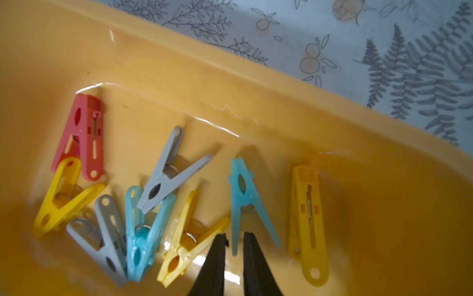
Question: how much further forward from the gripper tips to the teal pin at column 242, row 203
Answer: About 0.015 metres.

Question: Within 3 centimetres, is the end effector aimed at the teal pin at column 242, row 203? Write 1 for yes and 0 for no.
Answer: 1

